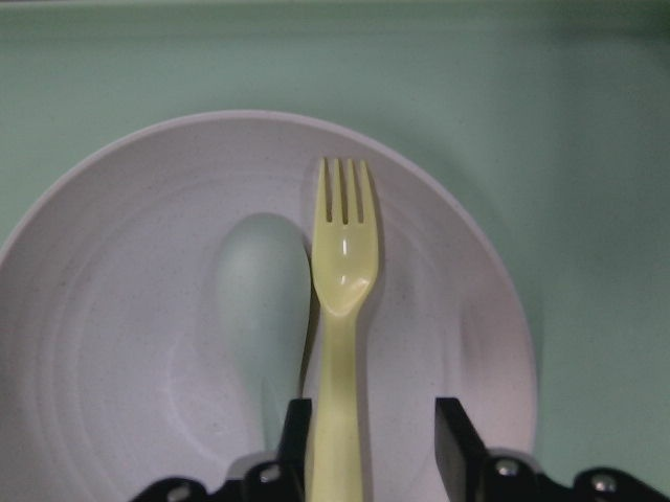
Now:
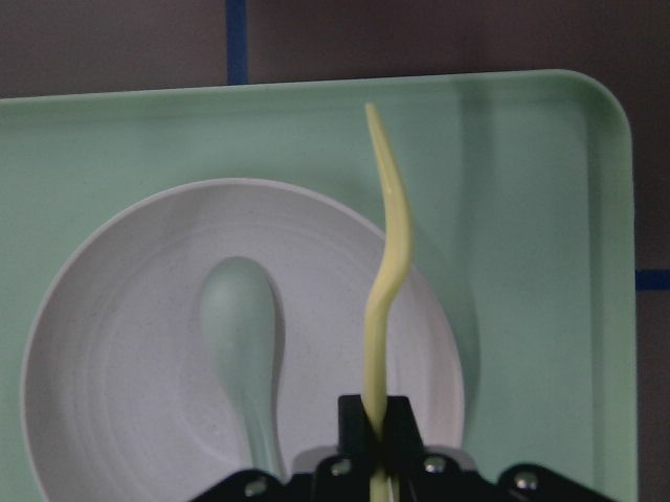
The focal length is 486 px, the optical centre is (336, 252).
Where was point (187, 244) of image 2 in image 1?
[186, 197]
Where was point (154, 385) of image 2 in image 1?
[140, 373]
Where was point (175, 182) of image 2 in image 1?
[170, 118]
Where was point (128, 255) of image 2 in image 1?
[108, 209]
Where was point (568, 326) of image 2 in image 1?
[651, 312]
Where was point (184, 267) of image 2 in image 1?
[181, 226]
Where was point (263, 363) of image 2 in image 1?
[281, 350]
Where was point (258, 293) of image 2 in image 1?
[276, 261]
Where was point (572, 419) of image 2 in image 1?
[648, 422]
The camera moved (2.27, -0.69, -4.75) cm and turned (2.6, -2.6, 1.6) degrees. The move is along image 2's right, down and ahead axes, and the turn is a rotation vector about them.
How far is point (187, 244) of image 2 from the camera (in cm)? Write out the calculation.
Match in image 1: (186, 197)
Lens distortion: small
With the camera's turn undone = (186, 197) rotated by (-2.6, 2.6, -1.6) degrees = (209, 224)
Disparity in x = 209 - 187 = 22 px
Pixels from centre = 209 - 336 = -127 px
Depth = (focal length * move right - pixels from centre * move ahead) / disparity = (486 * 2.27 - (-127) * (-4.75)) / 22 = (1103.22 - 603.25) / 22 = 499.97 / 22 = 22.7 cm
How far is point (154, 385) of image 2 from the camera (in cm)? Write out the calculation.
Match in image 1: (140, 373)
Lens distortion: small
With the camera's turn undone = (140, 373) rotated by (-2.6, 2.6, -1.6) degrees = (167, 400)
Disparity in y = 400 - 385 = 15 px
Pixels from centre = 400 - 252 = 148 px
Depth = (focal length * move down - pixels from centre * move ahead) / disparity = (486 * (-0.69) - 148 * (-4.75)) / 15 = (-335.34 - (-703)) / 15 = 367.66 / 15 = 24.5 cm
